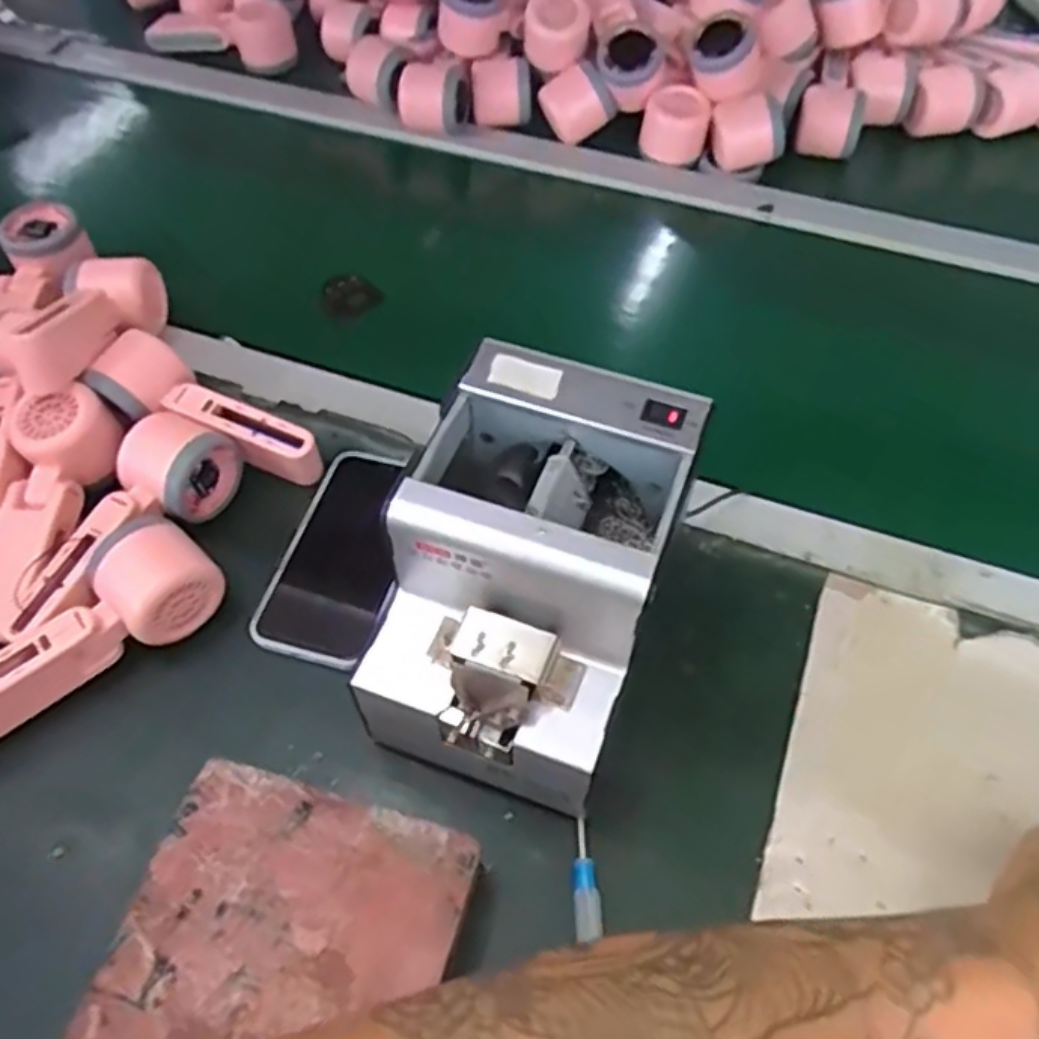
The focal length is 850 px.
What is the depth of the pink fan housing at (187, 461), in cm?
54.1
